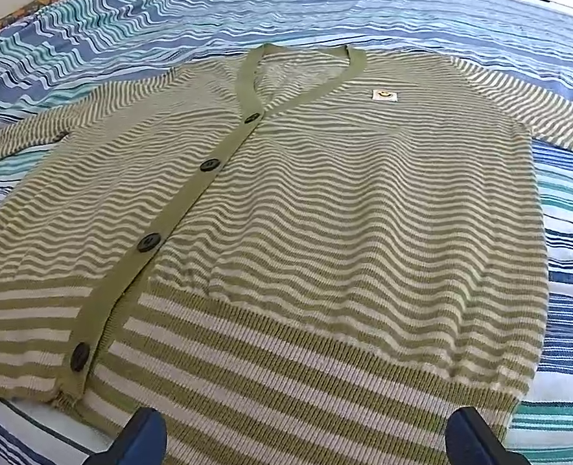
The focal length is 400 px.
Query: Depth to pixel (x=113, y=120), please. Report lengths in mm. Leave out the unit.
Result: 434
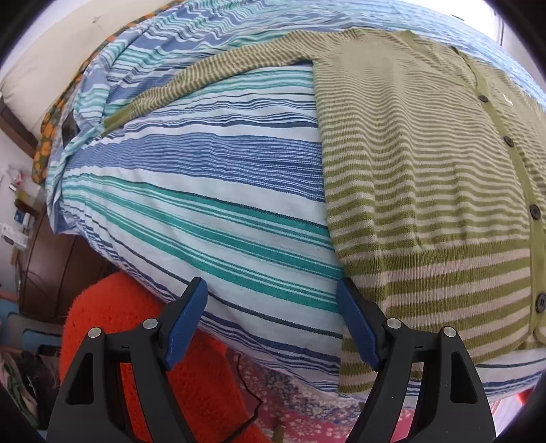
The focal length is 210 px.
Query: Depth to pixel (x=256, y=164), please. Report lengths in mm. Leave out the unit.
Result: 147
